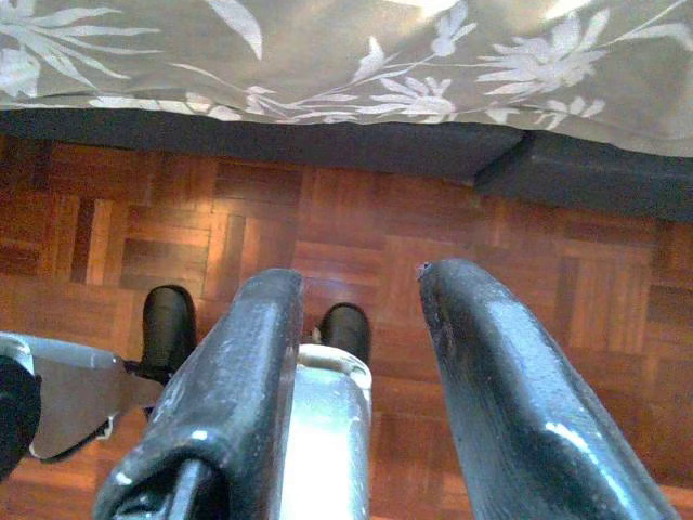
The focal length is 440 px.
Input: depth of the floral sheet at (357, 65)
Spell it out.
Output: Twenty-eight centimetres.
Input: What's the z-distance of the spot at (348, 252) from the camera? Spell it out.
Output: Sixty-seven centimetres.
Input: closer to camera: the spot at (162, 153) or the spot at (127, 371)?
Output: The spot at (127, 371).
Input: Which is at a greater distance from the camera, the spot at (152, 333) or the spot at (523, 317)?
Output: The spot at (152, 333).
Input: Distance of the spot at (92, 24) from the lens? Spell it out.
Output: Twenty-eight centimetres.
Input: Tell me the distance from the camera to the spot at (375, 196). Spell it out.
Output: Sixty-seven centimetres.
